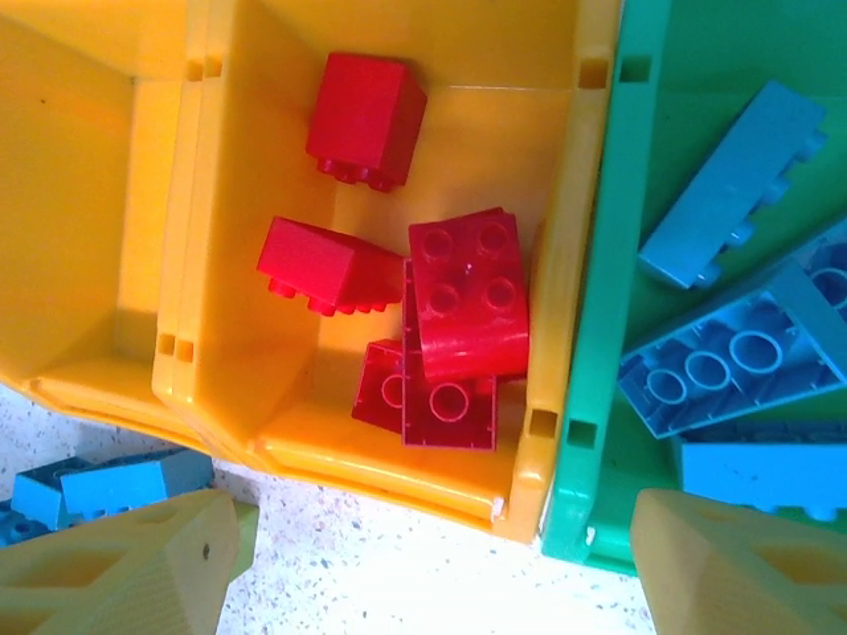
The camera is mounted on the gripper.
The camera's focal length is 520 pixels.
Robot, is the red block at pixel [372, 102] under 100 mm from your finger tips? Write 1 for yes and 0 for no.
0
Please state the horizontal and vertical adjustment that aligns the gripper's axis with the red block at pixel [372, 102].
left: 22 mm and up: 61 mm
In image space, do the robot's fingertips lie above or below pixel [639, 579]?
above
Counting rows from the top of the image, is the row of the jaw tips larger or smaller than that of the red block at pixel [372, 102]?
larger
